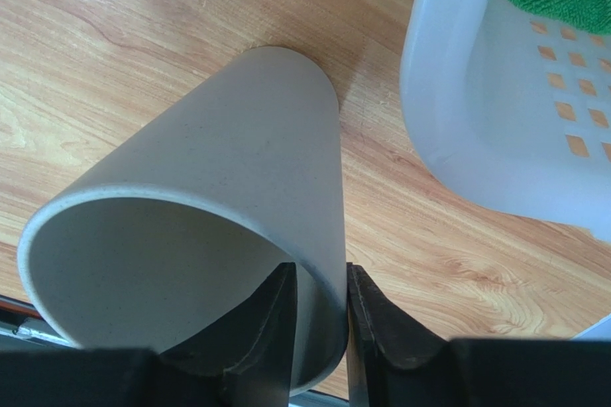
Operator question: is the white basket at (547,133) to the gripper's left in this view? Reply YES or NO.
NO
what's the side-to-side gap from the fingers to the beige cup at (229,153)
Just about 2 centimetres left.
